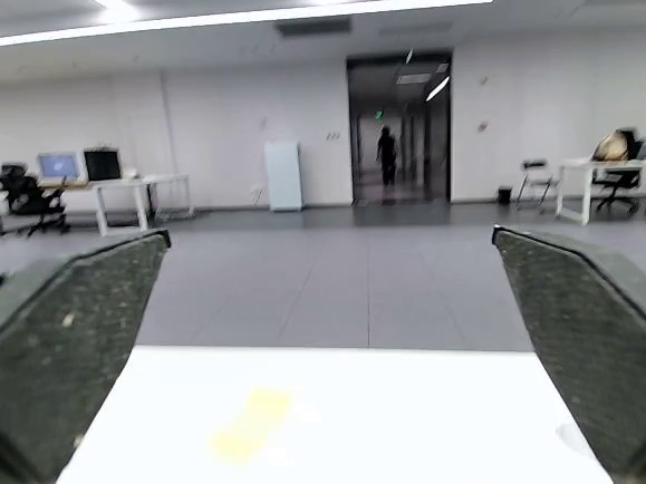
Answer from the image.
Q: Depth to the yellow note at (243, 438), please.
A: 33.8 centimeters.
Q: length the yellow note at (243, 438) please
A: 8.8 centimeters.
